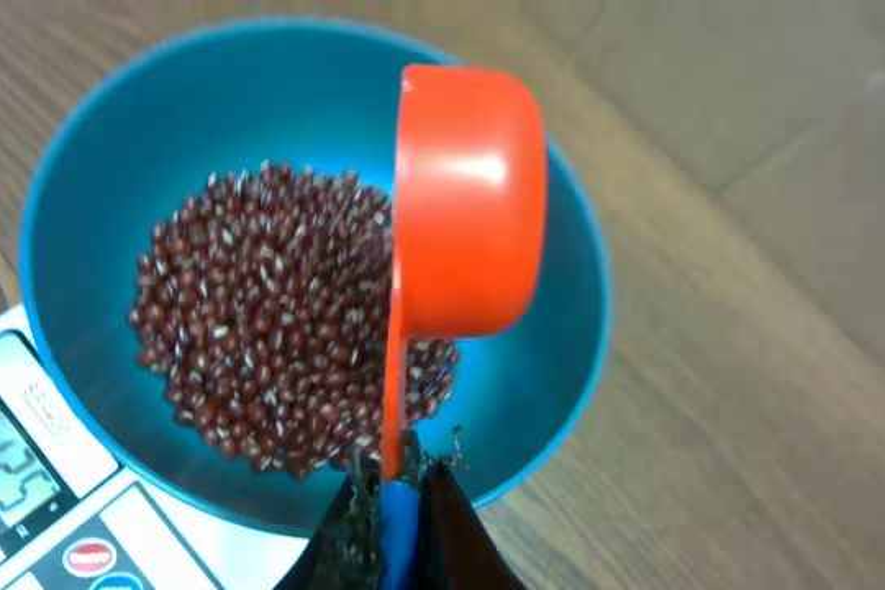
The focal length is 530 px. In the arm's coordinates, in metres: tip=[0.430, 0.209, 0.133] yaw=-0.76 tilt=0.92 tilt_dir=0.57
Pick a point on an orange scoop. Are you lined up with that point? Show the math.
Orange scoop: pixel (471, 138)
Spot straight below the gripper: (310, 522)
Error right in the picture ~ 0.004 m
Error up in the picture ~ 0.064 m
Picture right, in the arm's axes = (cos(yaw), sin(yaw)) = (cos(-0.76), sin(-0.76)) = (0.725, -0.689)
Picture up, in the arm's axes = (-sin(yaw), cos(yaw)) = (0.689, 0.725)
Move = error right * picture right + error up * picture up = 0.004 * (0.725, -0.689) + 0.064 * (0.689, 0.725) = (0.047, 0.044) m
New position = tip + move = (0.430, 0.209) + (0.047, 0.044) = (0.477, 0.253) m
Length of the move = sqrt(0.047**2 + 0.044**2) = 0.064 m
Lined up (within 0.02 m)? 0.064 >= 0.02, so no
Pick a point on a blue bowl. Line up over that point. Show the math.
Blue bowl: pixel (259, 90)
Spot straight below the gripper: (310, 522)
Error right in the picture ~ -0.043 m
Error up in the picture ~ 0.143 m
Picture right, in the arm's axes = (cos(yaw), sin(yaw)) = (cos(-0.76), sin(-0.76)) = (0.725, -0.689)
Picture up, in the arm's axes = (-sin(yaw), cos(yaw)) = (0.689, 0.725)
Move = error right * picture right + error up * picture up = -0.043 * (0.725, -0.689) + 0.143 * (0.689, 0.725) = (0.067, 0.133) m
New position = tip + move = (0.430, 0.209) + (0.067, 0.133) = (0.497, 0.342) m
Length of the move = sqrt(0.067**2 + 0.133**2) = 0.149 m
Lined up before moving (within 0.02 m)? 0.149 >= 0.02, so no
